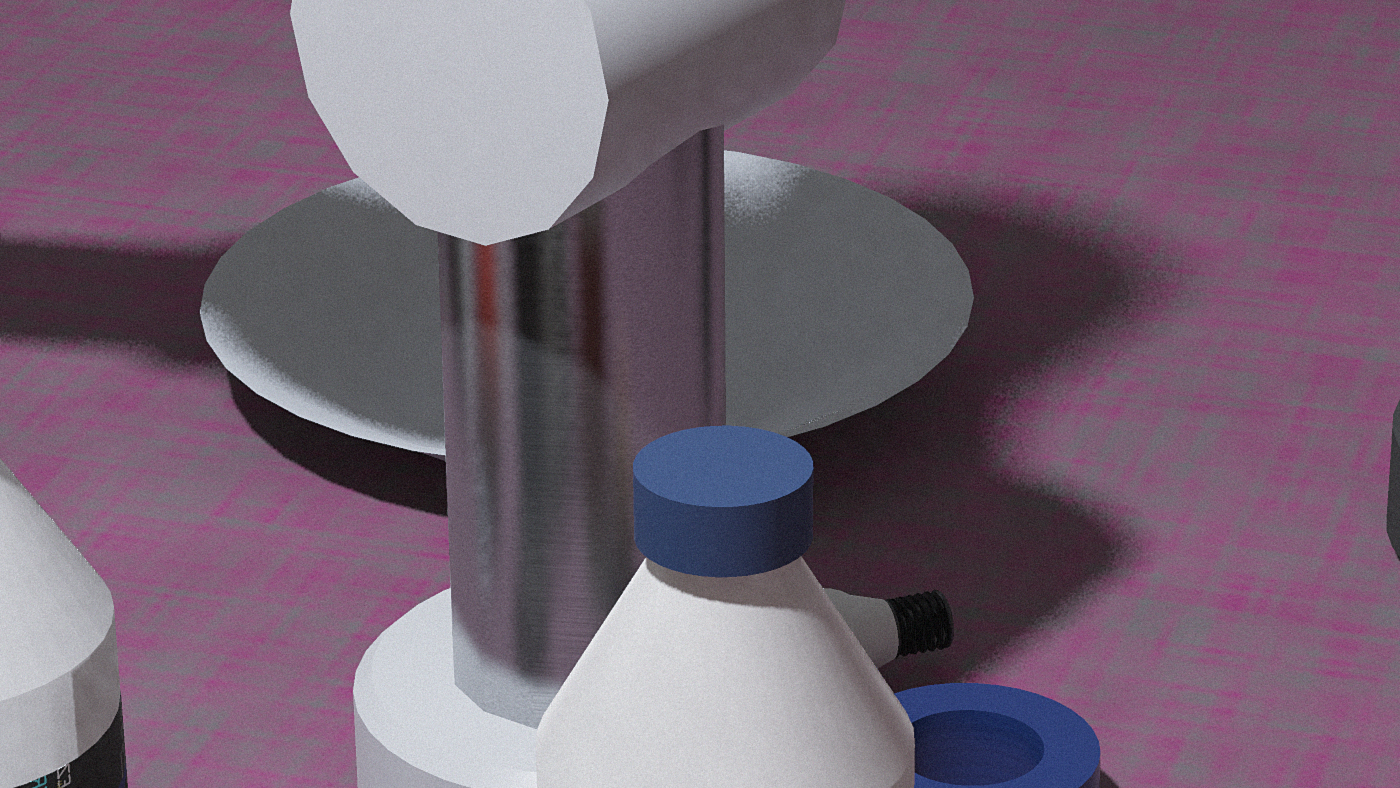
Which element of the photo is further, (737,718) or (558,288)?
(558,288)

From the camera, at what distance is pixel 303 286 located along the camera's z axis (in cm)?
119.7

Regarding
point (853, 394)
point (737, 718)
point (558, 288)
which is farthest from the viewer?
point (853, 394)

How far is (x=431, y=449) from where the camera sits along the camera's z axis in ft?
3.572

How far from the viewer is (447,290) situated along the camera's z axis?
921 mm

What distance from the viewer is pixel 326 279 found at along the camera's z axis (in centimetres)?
120.5

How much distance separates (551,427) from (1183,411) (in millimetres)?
288

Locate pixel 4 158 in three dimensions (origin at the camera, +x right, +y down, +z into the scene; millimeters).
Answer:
(-202, -68, 1316)

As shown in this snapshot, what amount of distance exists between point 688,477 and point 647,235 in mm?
157

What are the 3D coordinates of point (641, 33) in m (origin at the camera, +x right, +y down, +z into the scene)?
(-0.011, -0.068, 0.862)

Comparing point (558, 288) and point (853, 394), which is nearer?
point (558, 288)

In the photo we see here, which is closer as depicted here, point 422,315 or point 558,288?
point 558,288

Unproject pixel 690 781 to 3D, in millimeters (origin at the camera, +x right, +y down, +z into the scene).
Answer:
(-2, 64, 748)

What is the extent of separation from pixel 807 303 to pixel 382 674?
0.267m

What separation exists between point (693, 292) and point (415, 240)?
324mm

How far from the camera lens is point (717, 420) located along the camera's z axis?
937mm

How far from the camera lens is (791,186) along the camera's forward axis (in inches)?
48.71

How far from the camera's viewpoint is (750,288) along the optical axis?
1.216 metres

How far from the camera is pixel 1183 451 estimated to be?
1.139 meters

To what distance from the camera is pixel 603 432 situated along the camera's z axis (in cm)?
91.6

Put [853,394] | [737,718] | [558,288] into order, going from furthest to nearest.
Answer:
[853,394], [558,288], [737,718]

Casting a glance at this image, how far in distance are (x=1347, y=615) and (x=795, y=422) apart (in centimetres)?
15.3
